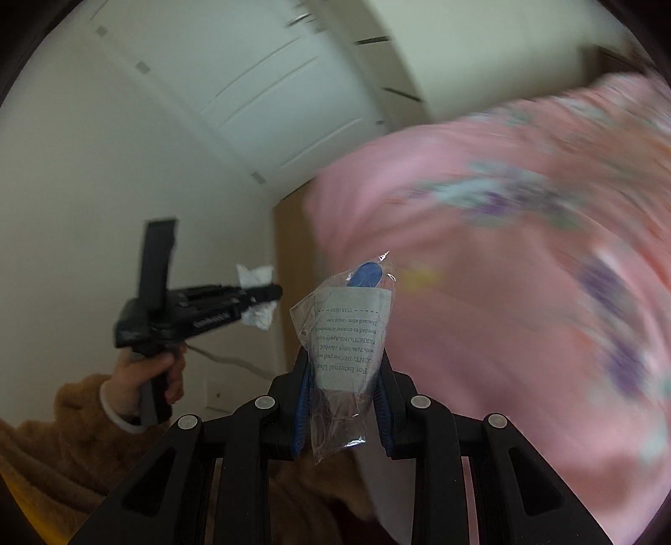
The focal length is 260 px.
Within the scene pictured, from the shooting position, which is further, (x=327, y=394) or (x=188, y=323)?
(x=188, y=323)

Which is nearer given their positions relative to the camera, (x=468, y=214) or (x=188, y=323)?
(x=188, y=323)

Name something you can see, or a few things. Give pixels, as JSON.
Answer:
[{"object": "pale bracelet", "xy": [113, 413]}, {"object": "tissue", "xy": [255, 274]}, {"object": "clear plastic wrapper", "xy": [346, 335]}, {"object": "fuzzy brown sleeve", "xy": [50, 453]}]

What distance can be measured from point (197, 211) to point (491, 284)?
3.869ft

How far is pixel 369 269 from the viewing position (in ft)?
0.412

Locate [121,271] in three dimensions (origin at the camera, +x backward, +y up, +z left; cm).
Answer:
(-56.0, 4.8, 64.0)

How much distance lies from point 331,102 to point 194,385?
62.73 inches

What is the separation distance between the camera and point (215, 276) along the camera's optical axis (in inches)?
37.67

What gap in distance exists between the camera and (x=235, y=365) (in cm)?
83.0

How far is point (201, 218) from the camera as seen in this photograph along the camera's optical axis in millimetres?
1011

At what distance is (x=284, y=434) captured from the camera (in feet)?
0.219

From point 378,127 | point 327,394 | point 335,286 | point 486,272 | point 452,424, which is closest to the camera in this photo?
point 452,424

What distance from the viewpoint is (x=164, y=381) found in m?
0.207

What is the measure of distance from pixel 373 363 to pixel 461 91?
1.270 meters

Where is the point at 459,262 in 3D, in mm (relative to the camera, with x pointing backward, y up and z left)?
(-198, 21, -100)

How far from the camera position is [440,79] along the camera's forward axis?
0.766m

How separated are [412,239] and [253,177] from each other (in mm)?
1617

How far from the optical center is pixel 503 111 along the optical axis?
368 mm
